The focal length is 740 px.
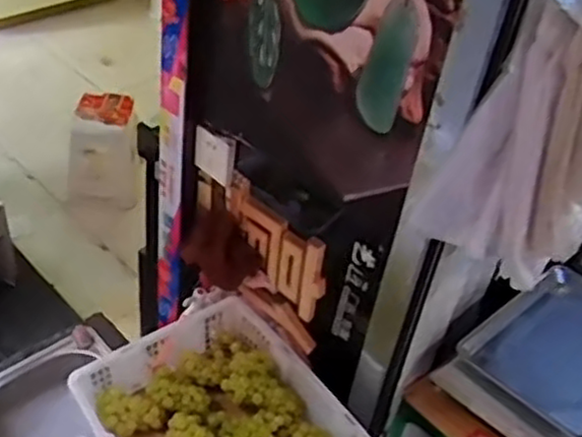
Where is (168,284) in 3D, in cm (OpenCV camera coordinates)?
(-27.1, 14.4, 159.8)

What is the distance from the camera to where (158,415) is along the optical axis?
1232 mm

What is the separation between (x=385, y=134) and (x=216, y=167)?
40.9 centimetres

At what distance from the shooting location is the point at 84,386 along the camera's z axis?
1194 millimetres

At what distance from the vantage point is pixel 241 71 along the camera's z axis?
1207 millimetres

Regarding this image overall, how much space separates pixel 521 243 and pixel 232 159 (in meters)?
0.531

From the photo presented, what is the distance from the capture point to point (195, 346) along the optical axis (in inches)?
53.02

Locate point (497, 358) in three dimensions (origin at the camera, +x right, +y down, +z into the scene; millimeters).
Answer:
(335, 230, 1250)

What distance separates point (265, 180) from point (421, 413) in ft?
1.544

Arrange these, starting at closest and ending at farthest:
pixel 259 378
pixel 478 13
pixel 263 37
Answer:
pixel 478 13 → pixel 263 37 → pixel 259 378

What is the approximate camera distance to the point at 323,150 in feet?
3.748

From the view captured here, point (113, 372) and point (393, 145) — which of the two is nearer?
point (393, 145)

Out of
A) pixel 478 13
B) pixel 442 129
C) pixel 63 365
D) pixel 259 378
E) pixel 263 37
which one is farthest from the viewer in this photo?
pixel 63 365

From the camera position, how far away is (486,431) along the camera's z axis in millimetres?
1218

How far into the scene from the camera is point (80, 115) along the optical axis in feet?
9.198

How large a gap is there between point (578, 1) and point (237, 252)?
2.359 ft

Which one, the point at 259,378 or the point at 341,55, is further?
the point at 259,378

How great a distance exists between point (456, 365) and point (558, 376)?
18.2 centimetres

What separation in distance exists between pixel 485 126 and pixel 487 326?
1.584 feet

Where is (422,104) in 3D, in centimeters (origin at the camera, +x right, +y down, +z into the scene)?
(16.3, -14.4, 95.8)

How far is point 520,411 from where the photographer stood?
1146 mm

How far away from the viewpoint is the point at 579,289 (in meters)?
1.385

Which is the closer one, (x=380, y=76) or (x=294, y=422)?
(x=380, y=76)
